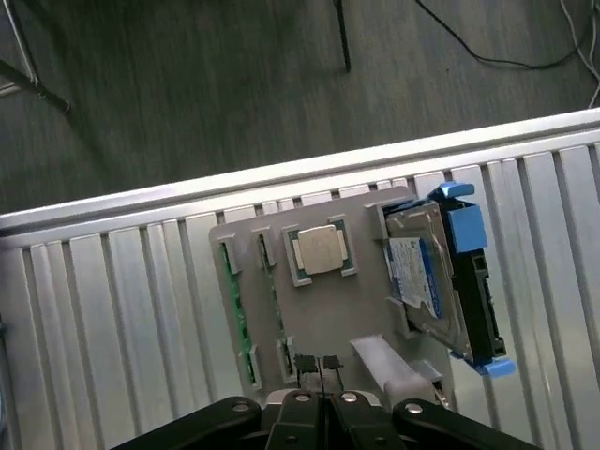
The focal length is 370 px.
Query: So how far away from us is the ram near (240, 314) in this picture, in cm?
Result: Roughly 35.2 cm.
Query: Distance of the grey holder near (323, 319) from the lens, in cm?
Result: Roughly 36.8 cm.
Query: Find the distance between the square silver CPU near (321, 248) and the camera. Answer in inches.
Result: Roughly 14.1 in.
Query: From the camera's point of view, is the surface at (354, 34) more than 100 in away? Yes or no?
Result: No.
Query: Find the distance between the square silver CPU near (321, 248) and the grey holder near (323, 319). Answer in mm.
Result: Roughly 72 mm.
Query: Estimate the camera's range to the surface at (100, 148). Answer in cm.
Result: Roughly 119.7 cm.
